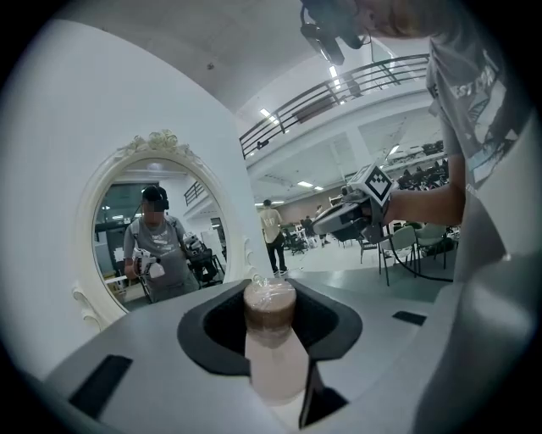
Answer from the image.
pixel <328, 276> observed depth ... 230.7 centimeters.
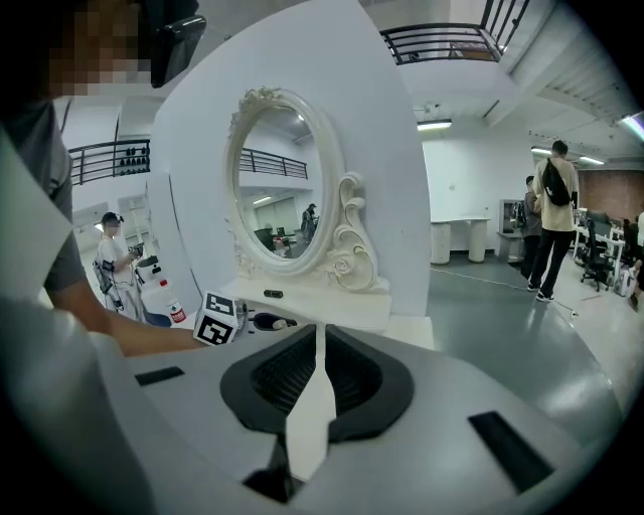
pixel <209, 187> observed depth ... 66.3 centimeters.
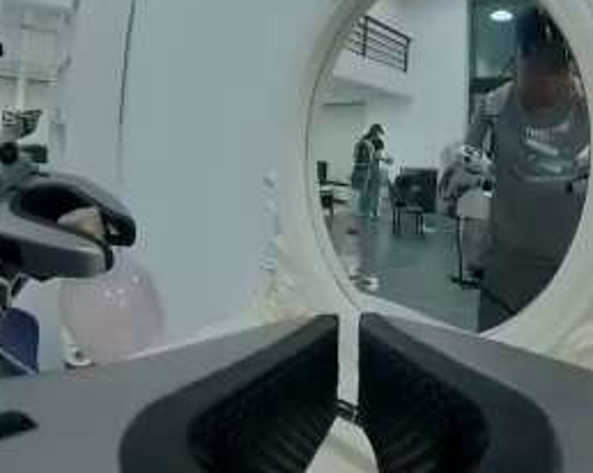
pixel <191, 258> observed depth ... 99.6 centimeters.
